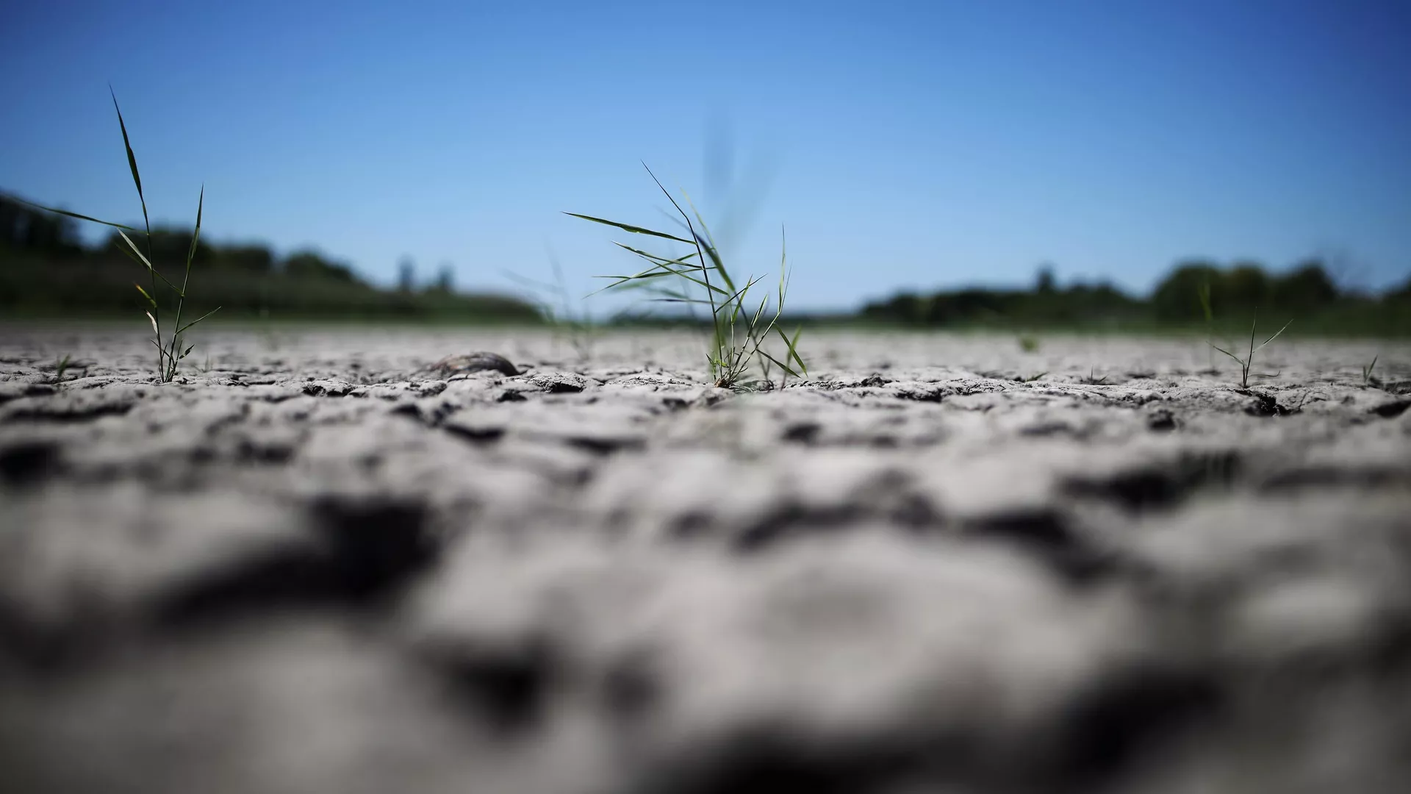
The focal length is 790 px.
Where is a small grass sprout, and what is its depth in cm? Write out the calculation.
Location: (136, 253)
Endpoints: (110, 87), (176, 375)
Size in the image = √((176 − 110)² + (375 − 87)²) = 295 px
Actual size ≈ 17.6 cm
Depth = focal length × actual size / size in the image = 790 × 17.6 / 295 = 47.1 cm
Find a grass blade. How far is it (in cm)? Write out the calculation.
Location: (131, 160)
Endpoints: (110, 85), (150, 234)
Size in the image = √((150 − 110)² + (234 − 85)²) = 154 px
Actual size ≈ 8.3 cm
Depth = focal length × actual size / size in the image = 790 × 8.3 / 154 = 42.6 cm
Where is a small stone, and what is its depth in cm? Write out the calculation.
Location: (475, 363)
Endpoints: (429, 367), (514, 365)
Size in the image = √((514 − 429)² + (367 − 365)²) = 85 px
Actual size ≈ 5.9 cm
Depth = focal length × actual size / size in the image = 790 × 5.9 / 85 = 54.8 cm
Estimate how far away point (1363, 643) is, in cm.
18.3
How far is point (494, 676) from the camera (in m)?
0.185
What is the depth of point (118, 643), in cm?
18.8
